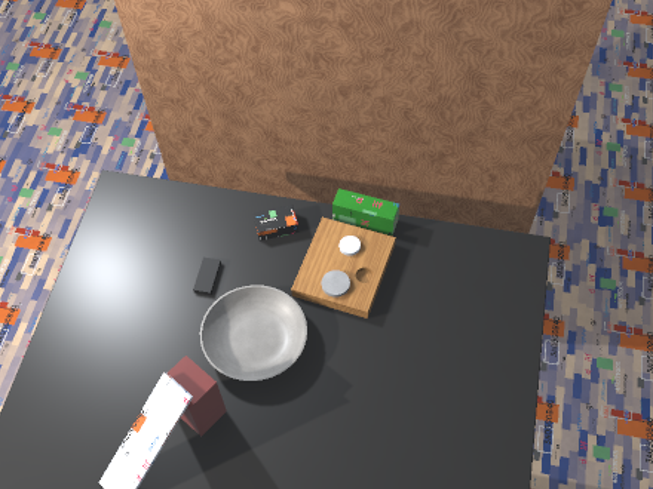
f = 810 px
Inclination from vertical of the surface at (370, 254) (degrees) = 90
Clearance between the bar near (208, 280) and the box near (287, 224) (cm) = 7
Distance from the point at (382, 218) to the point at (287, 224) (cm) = 16
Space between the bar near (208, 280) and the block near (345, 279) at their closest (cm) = 13
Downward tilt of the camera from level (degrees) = 57
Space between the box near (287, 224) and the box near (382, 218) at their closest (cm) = 6
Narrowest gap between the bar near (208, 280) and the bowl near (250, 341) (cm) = 3
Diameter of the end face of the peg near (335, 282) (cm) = 4
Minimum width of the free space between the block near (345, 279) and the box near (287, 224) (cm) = 3
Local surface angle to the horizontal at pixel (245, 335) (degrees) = 0
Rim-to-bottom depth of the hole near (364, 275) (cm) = 1
